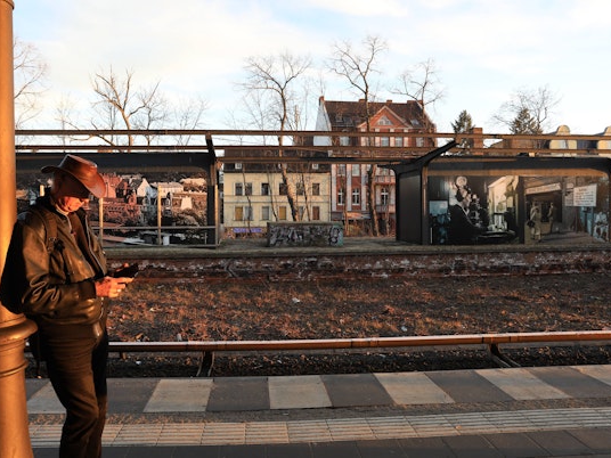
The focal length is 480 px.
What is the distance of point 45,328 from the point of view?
241cm

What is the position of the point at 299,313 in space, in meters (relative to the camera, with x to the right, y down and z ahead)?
(-0.12, 1.66, 9.41)

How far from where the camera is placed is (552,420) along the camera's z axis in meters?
3.90

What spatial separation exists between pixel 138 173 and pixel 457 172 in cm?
1048

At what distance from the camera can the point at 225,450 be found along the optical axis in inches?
134

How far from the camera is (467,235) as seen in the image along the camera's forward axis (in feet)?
53.3

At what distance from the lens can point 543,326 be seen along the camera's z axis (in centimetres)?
819

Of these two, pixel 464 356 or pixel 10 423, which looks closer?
pixel 10 423

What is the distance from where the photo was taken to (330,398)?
4508mm

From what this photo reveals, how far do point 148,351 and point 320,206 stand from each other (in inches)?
1909

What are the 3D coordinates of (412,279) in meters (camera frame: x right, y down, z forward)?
(2.96, 1.41, 13.43)

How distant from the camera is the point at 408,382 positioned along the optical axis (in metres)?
4.97

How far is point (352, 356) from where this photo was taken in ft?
20.9

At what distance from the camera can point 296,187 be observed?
4387 cm

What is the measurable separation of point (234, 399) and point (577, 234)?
15.8m

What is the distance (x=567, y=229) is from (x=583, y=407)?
1417 centimetres

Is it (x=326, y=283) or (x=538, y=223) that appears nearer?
(x=326, y=283)

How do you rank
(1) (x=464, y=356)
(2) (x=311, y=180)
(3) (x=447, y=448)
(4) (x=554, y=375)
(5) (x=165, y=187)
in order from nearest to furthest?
(3) (x=447, y=448)
(4) (x=554, y=375)
(1) (x=464, y=356)
(5) (x=165, y=187)
(2) (x=311, y=180)

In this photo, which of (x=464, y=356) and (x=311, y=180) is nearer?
(x=464, y=356)

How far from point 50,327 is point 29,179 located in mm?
14913

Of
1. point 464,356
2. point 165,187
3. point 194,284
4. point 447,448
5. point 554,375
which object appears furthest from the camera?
point 165,187

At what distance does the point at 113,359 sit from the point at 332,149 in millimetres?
10070

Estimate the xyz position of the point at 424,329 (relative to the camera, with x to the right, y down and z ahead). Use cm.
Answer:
(197, 167, 800)
